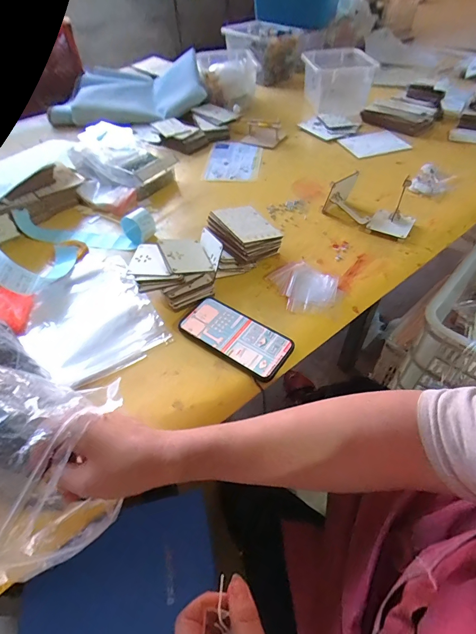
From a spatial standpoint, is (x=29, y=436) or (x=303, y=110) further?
(x=303, y=110)

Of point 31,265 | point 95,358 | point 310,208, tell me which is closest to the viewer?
point 95,358

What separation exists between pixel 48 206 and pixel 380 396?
74.6cm

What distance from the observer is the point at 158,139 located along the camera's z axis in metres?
0.98

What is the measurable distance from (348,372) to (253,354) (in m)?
1.04

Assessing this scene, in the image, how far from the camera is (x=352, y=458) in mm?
289

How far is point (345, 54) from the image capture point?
114.6 centimetres

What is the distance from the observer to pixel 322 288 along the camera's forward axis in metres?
0.56

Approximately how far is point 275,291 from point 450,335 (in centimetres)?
31.6

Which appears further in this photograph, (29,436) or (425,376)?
(425,376)

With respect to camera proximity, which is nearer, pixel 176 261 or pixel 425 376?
pixel 176 261

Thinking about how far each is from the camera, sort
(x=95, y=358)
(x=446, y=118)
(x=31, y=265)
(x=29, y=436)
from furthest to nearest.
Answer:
(x=446, y=118)
(x=31, y=265)
(x=95, y=358)
(x=29, y=436)

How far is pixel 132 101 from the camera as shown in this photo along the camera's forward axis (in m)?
1.18

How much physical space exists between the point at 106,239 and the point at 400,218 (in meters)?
0.58

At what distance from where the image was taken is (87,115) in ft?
3.64

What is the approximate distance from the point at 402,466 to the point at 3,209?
79.5 centimetres

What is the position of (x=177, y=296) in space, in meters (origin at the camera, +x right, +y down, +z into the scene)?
(-0.093, -0.032, 0.542)

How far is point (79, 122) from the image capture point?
42.92 inches

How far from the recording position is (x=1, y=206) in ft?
2.27

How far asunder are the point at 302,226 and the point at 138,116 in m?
0.75

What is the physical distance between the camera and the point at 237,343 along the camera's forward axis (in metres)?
0.49

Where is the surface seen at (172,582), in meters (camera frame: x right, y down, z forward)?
(-0.112, 0.457, 0.601)

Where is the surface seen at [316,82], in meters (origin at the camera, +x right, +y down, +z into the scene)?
(0.237, -0.705, 1.053)
